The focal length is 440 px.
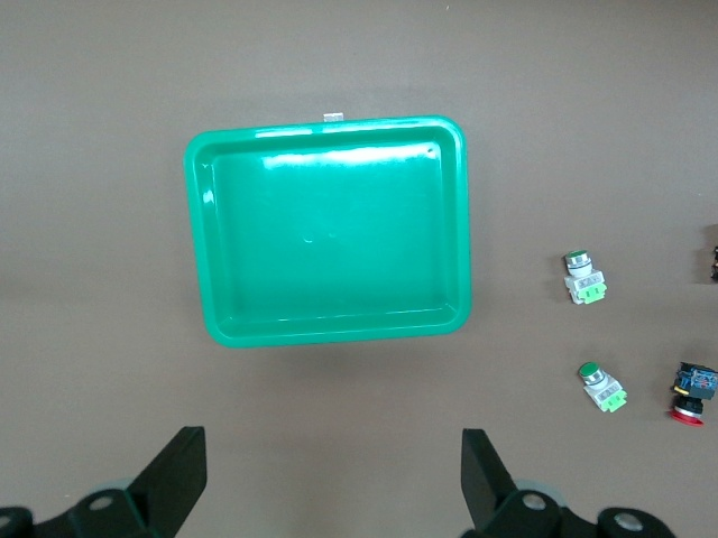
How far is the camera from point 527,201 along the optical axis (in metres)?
0.547

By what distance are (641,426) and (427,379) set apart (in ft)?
1.014

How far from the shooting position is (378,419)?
0.594 metres

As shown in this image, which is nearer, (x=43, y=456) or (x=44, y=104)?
(x=44, y=104)

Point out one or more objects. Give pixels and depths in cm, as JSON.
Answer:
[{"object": "green tray", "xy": [331, 240], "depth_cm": 55.3}]

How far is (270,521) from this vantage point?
61.9 cm

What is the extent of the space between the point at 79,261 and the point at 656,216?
74.4 centimetres

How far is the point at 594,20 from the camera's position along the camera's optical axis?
20.15 inches

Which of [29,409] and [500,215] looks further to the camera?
[29,409]

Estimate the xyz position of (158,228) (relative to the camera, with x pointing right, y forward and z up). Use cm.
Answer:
(-25.8, 54.9, 5.8)

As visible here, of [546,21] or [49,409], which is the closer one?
[546,21]

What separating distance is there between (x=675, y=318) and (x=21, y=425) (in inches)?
35.36

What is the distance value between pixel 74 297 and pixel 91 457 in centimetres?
22.9

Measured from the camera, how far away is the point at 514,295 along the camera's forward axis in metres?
0.567

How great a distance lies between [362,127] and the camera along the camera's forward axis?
0.505 meters

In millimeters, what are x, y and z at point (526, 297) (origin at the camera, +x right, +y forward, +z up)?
(215, 568, -31)

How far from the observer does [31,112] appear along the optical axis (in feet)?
1.722

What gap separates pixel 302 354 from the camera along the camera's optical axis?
1.893ft
